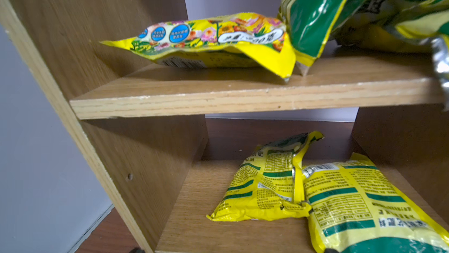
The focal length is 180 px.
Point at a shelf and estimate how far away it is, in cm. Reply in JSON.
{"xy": [252, 96], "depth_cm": 9.2}
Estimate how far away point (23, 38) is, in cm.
9.0
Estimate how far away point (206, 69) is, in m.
0.134
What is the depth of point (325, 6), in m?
0.088
